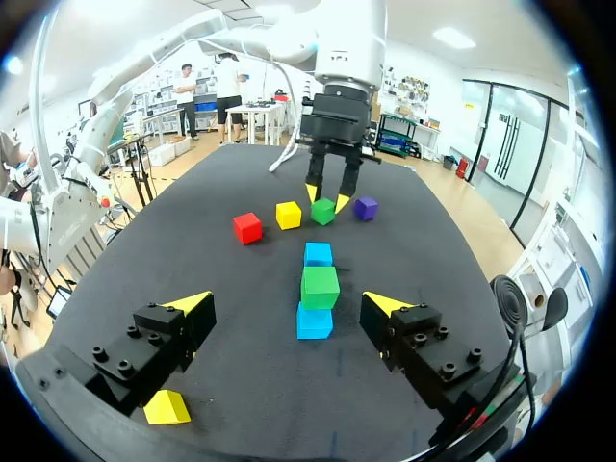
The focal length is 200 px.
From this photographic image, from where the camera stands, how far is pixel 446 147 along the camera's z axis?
3.572 metres

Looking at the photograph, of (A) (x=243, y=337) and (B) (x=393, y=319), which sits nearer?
(B) (x=393, y=319)

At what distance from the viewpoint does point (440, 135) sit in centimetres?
346.3

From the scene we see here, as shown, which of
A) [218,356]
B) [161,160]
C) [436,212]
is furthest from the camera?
[161,160]

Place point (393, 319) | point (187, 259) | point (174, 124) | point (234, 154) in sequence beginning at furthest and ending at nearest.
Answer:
point (174, 124) → point (234, 154) → point (187, 259) → point (393, 319)

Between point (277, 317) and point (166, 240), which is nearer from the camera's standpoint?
point (277, 317)

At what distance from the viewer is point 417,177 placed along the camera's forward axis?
0.554 meters

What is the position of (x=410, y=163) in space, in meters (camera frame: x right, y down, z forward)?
(2.158, -1.130, 3.232)

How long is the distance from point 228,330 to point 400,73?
15.930 ft

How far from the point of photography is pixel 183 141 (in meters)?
2.759

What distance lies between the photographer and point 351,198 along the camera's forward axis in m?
0.410

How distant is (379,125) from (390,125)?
383 mm

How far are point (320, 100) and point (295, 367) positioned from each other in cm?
31.4

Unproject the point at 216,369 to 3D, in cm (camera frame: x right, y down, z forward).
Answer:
(-7.3, 13.6, 14.4)

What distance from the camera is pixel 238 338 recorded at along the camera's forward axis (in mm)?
175

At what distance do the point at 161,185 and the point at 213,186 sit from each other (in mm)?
2126

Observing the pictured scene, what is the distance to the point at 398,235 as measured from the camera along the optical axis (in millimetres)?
324

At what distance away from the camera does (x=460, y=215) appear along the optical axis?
1932 millimetres

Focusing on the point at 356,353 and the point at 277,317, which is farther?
the point at 277,317

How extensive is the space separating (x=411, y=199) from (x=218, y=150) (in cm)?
59.0

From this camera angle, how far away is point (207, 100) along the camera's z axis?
361.1 cm

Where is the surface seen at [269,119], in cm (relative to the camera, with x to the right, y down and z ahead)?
(-31.0, -126.4, 223.4)

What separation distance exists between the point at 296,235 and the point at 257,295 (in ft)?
0.387
